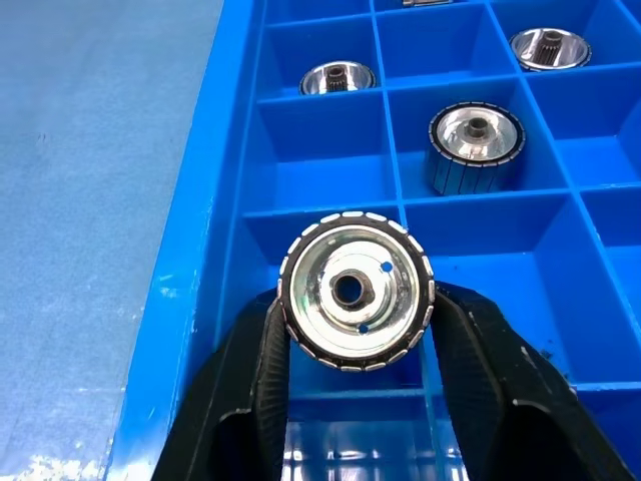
[request] Need depth of the metal roller at 355,292 from the camera.
[A] 0.100m [B] 0.058m
[reply] A
[request] Estimate the distance from the camera to the spot at 323,331.
[A] 0.195m [B] 0.096m
[reply] B
[request] Given the spot at 507,188 and the spot at 146,58, return the one closer to the camera.
[A] the spot at 146,58 [B] the spot at 507,188
[reply] B
[request] Which is at a greater distance from the camera, the spot at 30,273 or the spot at 510,261?
[A] the spot at 510,261 [B] the spot at 30,273
[reply] B
